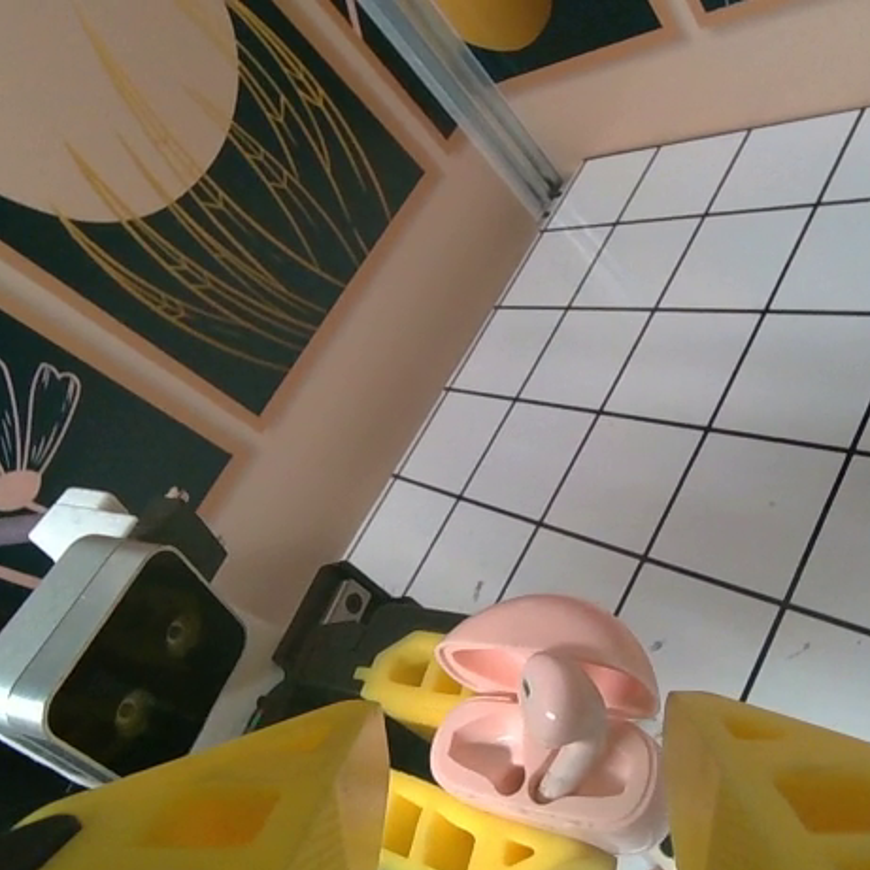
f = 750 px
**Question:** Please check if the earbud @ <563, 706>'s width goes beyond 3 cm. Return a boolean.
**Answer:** false

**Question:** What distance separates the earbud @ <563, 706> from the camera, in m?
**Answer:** Somewhere near 0.129 m.

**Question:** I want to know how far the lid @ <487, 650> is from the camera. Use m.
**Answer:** That's 0.148 m.

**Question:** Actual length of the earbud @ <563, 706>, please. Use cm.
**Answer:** I'd put the earbud @ <563, 706> at 2.5 cm.

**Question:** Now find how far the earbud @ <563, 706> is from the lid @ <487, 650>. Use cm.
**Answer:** 2.4 cm or so.

